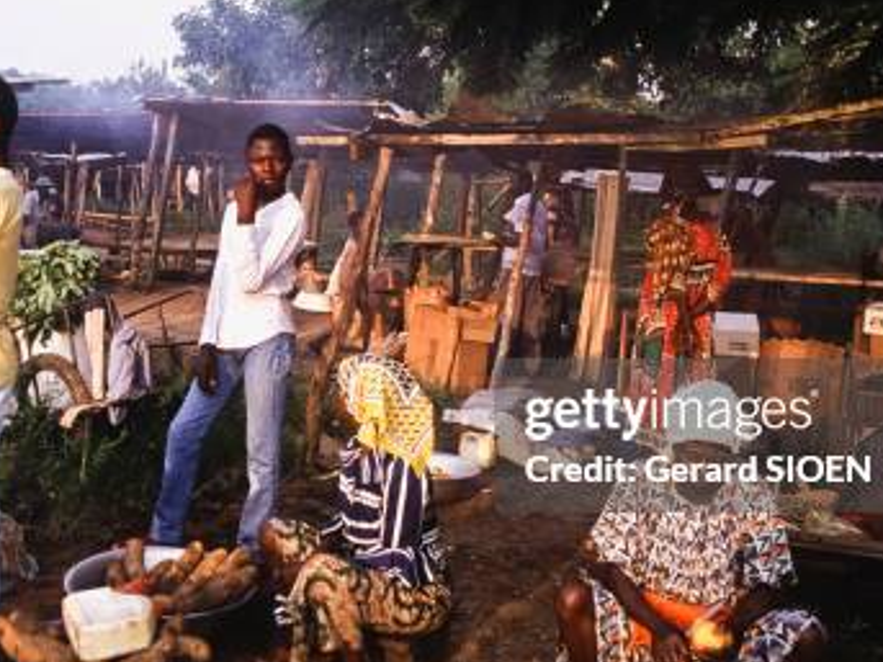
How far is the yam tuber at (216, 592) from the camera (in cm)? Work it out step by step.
Edge pixels: (175, 608), (257, 575)
True size: about 37.3 cm
Size in the image = sqrt((257 - 175)^2 + (608 - 575)^2) = 88 px
Focal length: about 980 px
Distance from the camera = focal length * true size / size in the image = 980 * 37.3 / 88 = 415.4 cm
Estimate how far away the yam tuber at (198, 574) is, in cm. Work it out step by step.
Edge pixels: (174, 589), (228, 589)
True size: about 23.5 cm
Size in the image = 228 - 174 = 54 px
Distance from the camera = focal length * true size / size in the image = 980 * 23.5 / 54 = 426.5 cm
